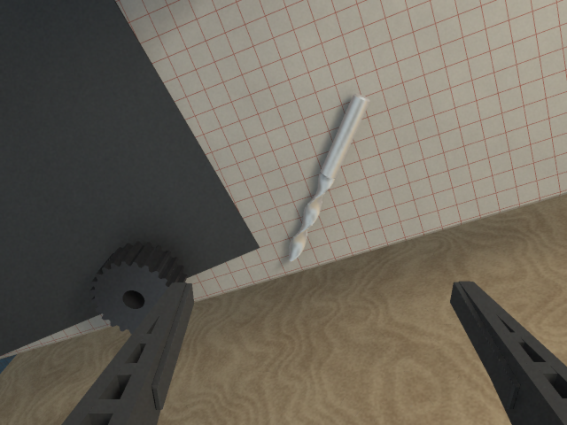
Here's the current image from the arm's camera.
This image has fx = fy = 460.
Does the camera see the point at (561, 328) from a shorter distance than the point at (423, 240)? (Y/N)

Y

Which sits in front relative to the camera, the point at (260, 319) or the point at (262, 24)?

the point at (262, 24)

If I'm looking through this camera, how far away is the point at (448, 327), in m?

0.425 m

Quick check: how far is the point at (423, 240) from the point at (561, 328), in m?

0.210 m

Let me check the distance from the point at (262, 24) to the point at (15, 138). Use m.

0.119 m

